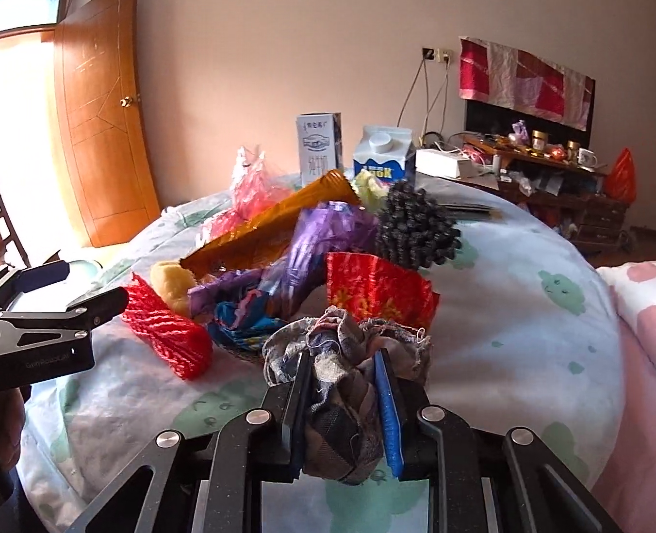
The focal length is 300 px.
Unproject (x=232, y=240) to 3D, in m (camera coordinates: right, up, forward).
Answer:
(-0.069, 0.019, 0.210)

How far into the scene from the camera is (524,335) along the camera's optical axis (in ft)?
0.58

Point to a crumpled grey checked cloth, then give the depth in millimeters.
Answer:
(344,355), 112 millimeters

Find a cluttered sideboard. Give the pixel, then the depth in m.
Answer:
[553, 160], 1.105 m

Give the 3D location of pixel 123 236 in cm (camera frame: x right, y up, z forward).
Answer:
(-149.6, 24.3, 182.3)

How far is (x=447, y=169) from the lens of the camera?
118.6cm

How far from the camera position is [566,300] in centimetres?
19.8

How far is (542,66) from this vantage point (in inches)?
41.72

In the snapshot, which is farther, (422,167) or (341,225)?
(422,167)

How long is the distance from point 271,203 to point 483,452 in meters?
0.25

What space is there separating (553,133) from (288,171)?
1.63 m

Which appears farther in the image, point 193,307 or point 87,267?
point 87,267

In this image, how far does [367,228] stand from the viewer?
184 millimetres

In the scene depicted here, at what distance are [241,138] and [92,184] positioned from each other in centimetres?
117.9

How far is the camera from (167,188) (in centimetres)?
176.4

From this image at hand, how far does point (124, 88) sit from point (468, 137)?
2044 mm

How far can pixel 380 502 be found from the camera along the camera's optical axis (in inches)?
3.85

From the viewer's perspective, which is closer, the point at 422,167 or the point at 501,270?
the point at 501,270

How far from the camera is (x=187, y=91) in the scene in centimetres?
143.1
